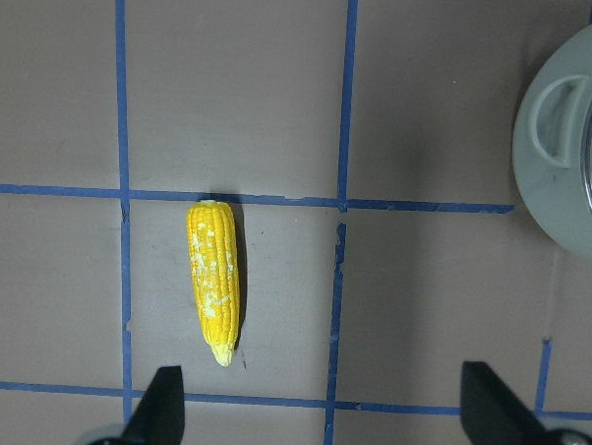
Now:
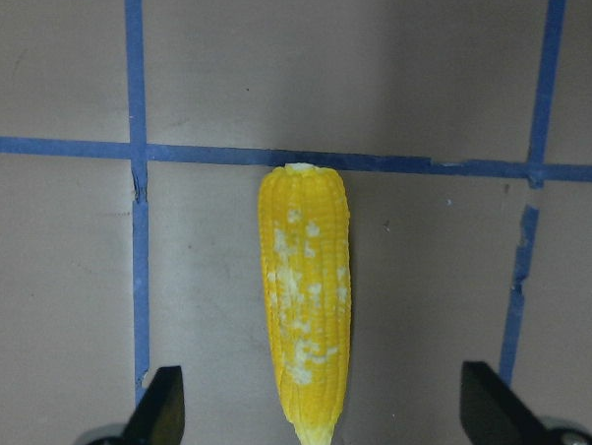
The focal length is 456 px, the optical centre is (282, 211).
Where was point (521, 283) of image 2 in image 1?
[339, 265]
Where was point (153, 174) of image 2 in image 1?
[133, 206]
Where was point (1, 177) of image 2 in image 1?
[48, 208]
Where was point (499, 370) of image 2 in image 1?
[332, 316]
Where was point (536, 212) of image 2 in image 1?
[344, 225]
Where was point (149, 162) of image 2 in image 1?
[130, 200]
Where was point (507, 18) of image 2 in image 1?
[318, 122]
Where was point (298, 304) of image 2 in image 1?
[205, 272]
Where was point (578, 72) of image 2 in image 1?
[359, 149]
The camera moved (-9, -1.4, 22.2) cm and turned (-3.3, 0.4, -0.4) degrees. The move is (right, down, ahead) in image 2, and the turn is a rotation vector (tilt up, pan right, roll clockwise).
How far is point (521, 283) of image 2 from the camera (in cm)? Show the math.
Match in image 1: (339, 265)
Lens distortion: small
Corrected for the turn = (339, 265) rotated by (3.3, -0.4, 0.4) degrees = (335, 239)
Parallax in x = 335 − 521 = -186 px
Pixels from centre = 335 − 282 = 53 px
Depth = (focal length × move right − pixels from centre × move ahead) / parallax = (456 × (-9) − 53 × 22.2) / (-186) = (-4104 − 1176.6) / (-186) = -5280.6 / (-186) = 28.4 cm
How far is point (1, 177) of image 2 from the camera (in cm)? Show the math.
Match in image 1: (48, 208)
Lens distortion: small
Corrected for the turn = (48, 208) rotated by (3.3, -0.4, 0.4) degrees = (44, 180)
Parallax in x = 44 − 1 = 43 px
Pixels from centre = 44 − 282 = -238 px
Depth = (focal length × move right − pixels from centre × move ahead) / parallax = (456 × (-9) − (-238) × 22.2) / 43 = (-4104 − (-5283.6)) / 43 = 1179.6 / 43 = 27.4 cm
